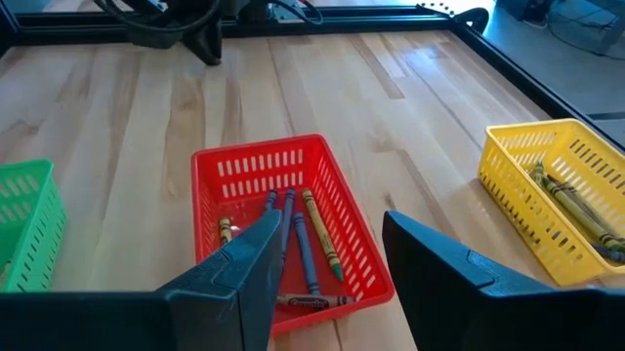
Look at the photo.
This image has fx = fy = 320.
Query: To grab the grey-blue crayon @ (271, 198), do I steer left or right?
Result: Pretty sure it's left.
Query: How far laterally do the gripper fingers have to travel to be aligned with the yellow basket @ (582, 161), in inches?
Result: From here, 10.2 inches to the right.
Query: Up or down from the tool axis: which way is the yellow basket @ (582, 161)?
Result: For pointing at the yellow basket @ (582, 161), the required vertical shift in the tool frame is down.
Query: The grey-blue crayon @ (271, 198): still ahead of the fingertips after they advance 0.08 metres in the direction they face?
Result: yes
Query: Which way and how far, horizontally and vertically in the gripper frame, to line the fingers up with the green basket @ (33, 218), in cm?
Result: Aligning the claw with the green basket @ (33, 218) in the gripper's own frame takes 19.8 centimetres to the left and 4.7 centimetres down.
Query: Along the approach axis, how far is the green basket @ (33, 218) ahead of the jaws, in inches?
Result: Estimated 3.7 inches.
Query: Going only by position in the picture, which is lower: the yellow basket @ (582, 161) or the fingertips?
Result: The fingertips are lower in the picture.
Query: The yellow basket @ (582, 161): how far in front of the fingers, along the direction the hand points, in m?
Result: 0.202 metres.
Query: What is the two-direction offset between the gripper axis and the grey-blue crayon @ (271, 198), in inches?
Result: You'd move 1.8 inches to the left and 2.6 inches down.
